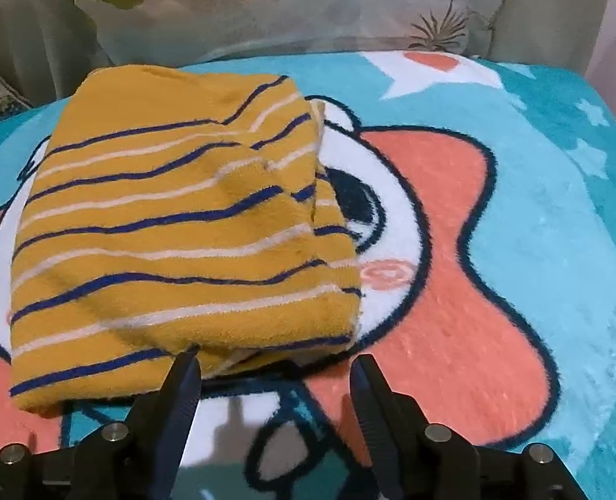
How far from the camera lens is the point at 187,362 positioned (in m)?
0.106

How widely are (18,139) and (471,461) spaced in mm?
451

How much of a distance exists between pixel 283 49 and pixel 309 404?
12.76 inches

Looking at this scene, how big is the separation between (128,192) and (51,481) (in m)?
0.161

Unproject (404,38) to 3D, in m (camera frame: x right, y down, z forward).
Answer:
(0.108, -0.227, 0.336)

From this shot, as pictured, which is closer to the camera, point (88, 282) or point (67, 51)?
point (88, 282)

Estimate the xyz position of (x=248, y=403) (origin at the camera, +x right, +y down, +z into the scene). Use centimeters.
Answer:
(-3.0, 8.0, 17.7)

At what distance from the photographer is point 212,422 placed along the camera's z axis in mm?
170

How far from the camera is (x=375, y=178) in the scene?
0.832 ft

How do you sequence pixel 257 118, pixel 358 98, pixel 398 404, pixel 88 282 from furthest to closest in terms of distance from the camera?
pixel 358 98 → pixel 257 118 → pixel 88 282 → pixel 398 404

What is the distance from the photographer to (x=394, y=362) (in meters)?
0.189

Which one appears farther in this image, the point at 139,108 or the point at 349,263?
the point at 139,108

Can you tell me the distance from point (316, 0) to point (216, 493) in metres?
0.382

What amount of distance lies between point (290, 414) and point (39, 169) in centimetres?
23.2

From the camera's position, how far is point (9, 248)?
0.728ft

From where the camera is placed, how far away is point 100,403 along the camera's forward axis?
17.1cm

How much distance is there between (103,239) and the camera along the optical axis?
0.533ft

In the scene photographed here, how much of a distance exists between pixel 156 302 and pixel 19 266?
108 millimetres

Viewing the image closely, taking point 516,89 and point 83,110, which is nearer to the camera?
point 83,110

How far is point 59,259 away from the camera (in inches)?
5.97

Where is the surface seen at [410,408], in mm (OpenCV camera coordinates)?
(28, 41, 86)

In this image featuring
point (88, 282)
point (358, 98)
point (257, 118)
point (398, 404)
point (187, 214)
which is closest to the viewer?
point (398, 404)

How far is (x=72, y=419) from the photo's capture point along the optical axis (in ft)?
0.539
